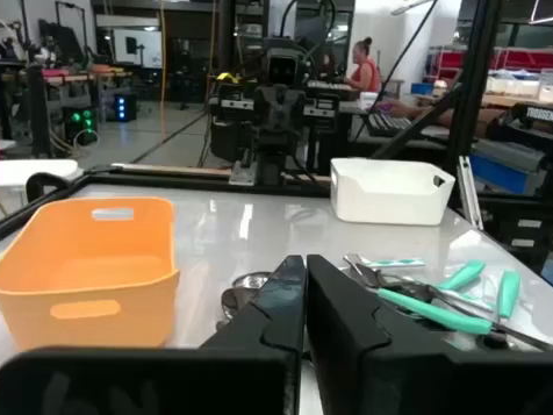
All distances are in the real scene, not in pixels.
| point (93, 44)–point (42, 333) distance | 418 cm |
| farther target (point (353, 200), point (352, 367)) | point (353, 200) |
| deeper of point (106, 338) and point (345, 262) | point (345, 262) |
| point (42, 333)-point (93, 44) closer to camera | point (42, 333) |
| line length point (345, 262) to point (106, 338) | 30 cm |
